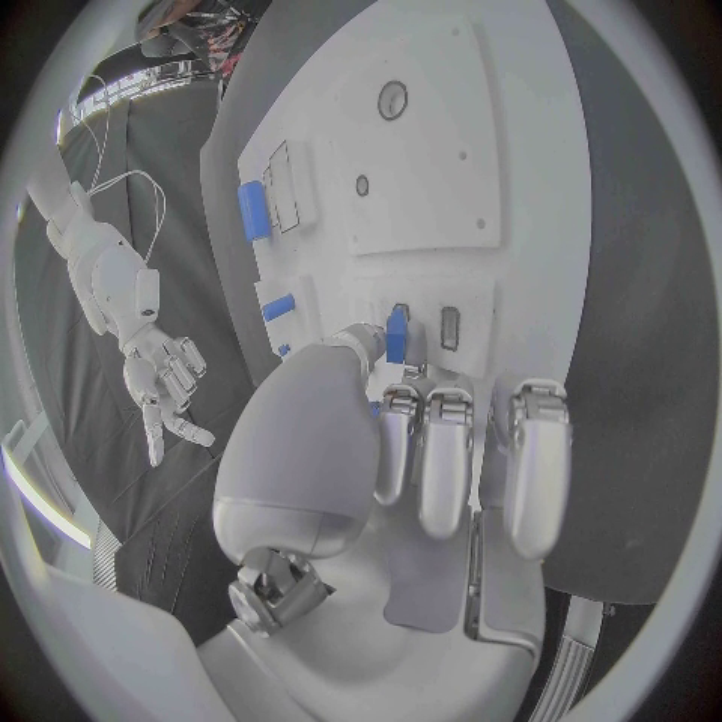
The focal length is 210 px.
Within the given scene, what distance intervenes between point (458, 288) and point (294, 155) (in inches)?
6.68

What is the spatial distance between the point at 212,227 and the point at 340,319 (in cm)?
53.7

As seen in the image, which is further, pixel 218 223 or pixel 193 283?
pixel 193 283

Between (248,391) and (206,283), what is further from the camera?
(248,391)

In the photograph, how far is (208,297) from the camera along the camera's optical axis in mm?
957

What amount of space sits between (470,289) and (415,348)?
0.152 ft

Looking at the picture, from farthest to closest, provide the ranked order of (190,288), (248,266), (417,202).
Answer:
(190,288), (248,266), (417,202)

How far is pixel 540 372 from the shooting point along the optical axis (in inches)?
4.00

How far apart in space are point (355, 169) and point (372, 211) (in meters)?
0.030

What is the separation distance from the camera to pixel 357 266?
16.7cm

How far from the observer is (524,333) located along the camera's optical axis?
102 mm

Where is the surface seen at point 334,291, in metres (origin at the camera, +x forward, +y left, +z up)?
(0.196, 0.030, 0.057)

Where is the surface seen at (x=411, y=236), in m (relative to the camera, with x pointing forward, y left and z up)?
(0.119, -0.030, 0.064)

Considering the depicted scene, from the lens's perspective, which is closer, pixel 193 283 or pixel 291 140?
pixel 291 140

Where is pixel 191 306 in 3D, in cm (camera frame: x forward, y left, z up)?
(90.2, 98.6, 25.8)

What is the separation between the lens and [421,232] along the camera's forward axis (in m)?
0.114

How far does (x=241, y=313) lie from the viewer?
0.462m

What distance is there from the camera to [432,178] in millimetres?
96

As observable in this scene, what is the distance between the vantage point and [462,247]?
0.355 feet

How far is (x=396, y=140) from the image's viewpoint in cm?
9.8

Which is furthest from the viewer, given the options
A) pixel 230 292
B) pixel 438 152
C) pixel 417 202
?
pixel 230 292

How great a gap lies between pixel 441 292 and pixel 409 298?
0.078ft

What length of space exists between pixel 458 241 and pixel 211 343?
1349mm
